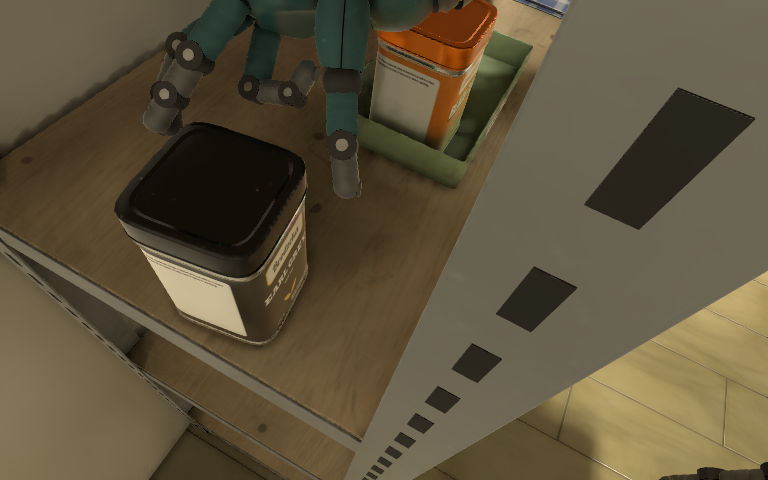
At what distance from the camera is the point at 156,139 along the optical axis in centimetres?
39.3

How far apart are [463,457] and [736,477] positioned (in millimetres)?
996

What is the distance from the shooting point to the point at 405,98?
370mm

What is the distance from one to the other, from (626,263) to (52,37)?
1.523 feet

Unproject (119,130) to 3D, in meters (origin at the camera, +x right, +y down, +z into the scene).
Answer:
(-0.231, -0.096, 0.393)

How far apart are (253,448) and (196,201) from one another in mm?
867

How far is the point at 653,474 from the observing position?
1.108 metres

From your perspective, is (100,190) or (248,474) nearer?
(100,190)

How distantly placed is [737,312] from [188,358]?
1.575 meters

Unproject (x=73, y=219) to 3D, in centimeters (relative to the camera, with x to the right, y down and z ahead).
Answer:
(-23.4, -1.5, 34.0)

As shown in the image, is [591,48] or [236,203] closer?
[591,48]

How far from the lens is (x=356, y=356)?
1.016ft

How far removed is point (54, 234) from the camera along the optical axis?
331 millimetres

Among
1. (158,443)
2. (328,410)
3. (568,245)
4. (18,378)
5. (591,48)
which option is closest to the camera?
(591,48)

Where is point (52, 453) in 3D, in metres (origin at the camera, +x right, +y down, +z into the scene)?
(-0.460, 0.296, 0.625)

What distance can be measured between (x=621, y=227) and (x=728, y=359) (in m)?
1.615

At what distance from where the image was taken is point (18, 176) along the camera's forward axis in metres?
0.355

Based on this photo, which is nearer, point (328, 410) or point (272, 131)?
point (328, 410)

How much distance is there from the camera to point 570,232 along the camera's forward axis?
0.227ft

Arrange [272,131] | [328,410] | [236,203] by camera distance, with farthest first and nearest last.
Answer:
[272,131], [328,410], [236,203]

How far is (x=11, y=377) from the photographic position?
496 mm

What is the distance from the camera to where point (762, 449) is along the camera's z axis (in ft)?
3.857
